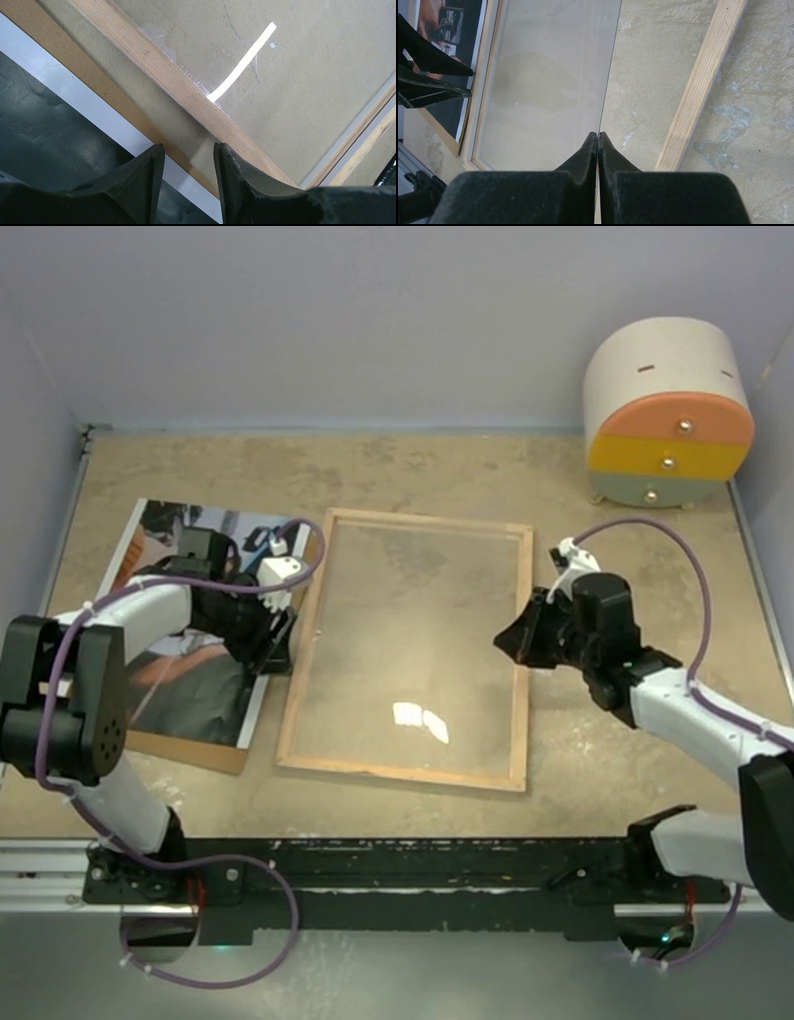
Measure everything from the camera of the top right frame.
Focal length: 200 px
camera-to-pixel (702, 37) distance: 7 inches.
pixel (763, 66) or pixel (604, 83) in front: Pixel (763, 66).
pixel (754, 152)/pixel (527, 29) closer to camera: Pixel (754, 152).
depth to pixel (740, 64): 6 inches.
pixel (740, 143) depth value: 7 inches.
